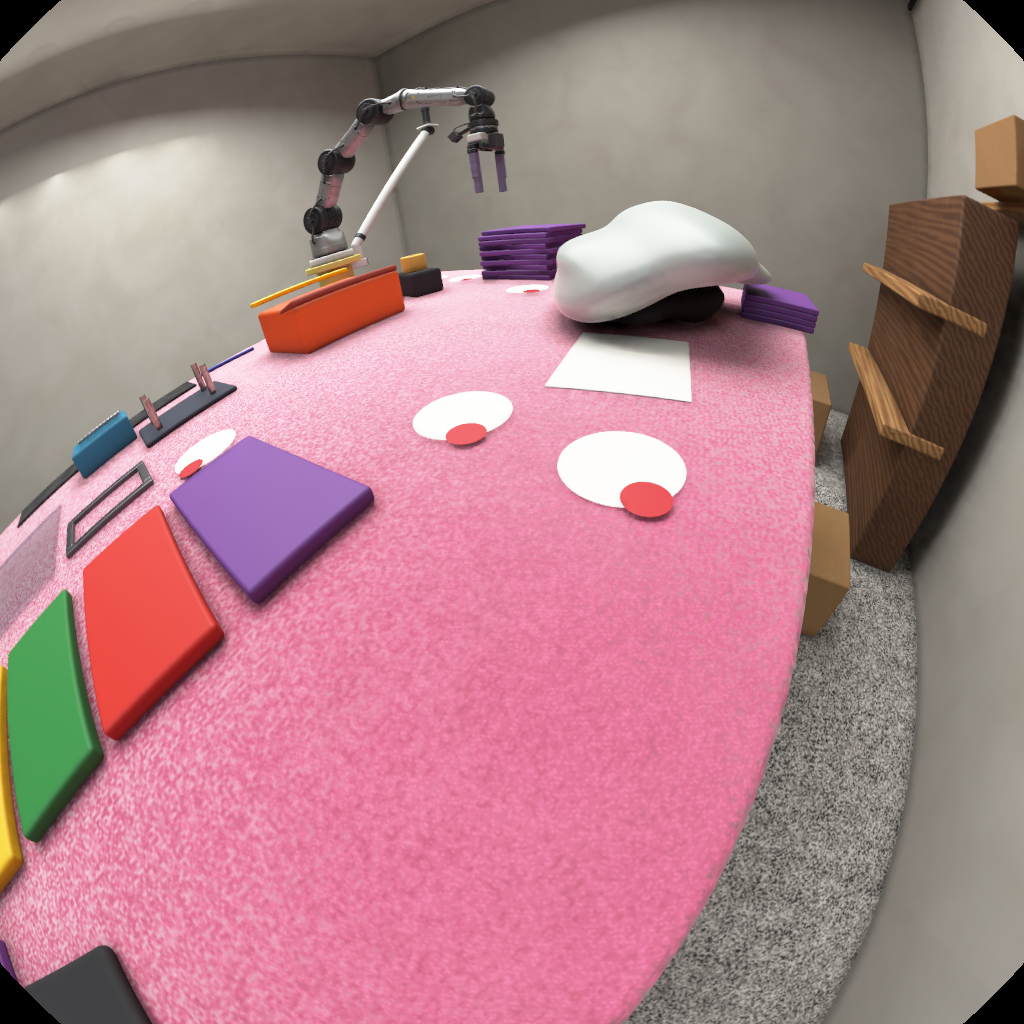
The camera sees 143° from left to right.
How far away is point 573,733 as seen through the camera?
0.15 m

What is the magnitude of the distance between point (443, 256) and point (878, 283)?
2.81 m

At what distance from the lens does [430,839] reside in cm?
11.8

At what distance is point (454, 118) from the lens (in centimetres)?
180.2

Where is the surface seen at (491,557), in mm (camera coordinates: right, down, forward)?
(-11, 25, 226)

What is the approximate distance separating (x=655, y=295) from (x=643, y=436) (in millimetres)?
233

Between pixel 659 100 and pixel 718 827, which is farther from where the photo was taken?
pixel 659 100

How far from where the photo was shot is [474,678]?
0.17 meters

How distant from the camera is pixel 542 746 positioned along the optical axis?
0.476ft

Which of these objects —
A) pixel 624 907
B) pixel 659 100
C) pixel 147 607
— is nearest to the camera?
pixel 624 907

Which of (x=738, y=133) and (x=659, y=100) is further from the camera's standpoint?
(x=659, y=100)

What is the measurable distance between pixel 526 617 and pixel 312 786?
128mm

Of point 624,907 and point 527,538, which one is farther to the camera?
point 527,538

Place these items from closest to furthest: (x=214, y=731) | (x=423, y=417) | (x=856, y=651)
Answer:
(x=214, y=731) < (x=423, y=417) < (x=856, y=651)

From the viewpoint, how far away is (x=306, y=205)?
1.94 meters

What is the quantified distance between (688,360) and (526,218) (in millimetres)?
2381

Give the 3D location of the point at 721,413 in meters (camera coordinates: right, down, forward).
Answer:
(0.183, -0.086, 0.321)

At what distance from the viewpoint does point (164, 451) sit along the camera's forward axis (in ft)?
1.39

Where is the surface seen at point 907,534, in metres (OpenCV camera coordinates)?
(1.221, 0.069, 0.851)

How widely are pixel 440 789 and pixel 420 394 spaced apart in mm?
360

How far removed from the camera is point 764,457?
0.27 meters

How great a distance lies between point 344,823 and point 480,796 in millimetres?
58

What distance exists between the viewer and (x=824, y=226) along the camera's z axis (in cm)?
122.0
